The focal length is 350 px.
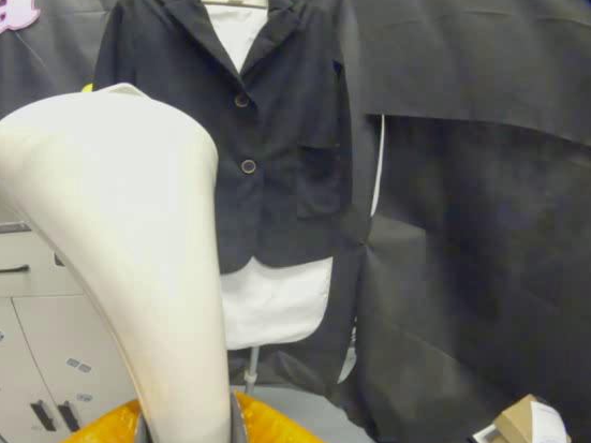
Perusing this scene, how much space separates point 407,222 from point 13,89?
1315mm

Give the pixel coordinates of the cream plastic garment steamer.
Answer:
[133, 266]

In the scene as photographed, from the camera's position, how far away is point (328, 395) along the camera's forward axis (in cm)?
138.5

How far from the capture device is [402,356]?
1169 millimetres

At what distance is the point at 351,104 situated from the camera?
115.7 centimetres

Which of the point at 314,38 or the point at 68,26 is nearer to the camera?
the point at 314,38

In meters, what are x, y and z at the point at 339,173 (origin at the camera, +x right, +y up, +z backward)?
(0.085, 0.103, -0.637)

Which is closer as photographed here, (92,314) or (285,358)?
(92,314)

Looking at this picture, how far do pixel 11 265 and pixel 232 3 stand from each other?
2.204 feet

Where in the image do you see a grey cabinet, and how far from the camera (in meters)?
(4,319), 0.438 meters

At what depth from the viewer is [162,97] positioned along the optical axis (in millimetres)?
478

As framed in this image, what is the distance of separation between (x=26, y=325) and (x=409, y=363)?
1210mm

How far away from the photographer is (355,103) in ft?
3.81

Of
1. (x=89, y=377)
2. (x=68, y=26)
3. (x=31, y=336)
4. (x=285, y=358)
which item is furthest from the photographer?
(x=285, y=358)

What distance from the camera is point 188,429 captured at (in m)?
0.09

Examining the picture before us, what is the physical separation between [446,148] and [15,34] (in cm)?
129.6

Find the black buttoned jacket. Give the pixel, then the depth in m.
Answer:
(270, 115), 0.564 m

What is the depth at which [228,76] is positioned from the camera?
0.51 m

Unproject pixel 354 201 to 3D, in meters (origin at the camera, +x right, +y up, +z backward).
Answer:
(0.212, 0.084, -1.214)

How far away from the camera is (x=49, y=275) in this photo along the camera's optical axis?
46.1cm
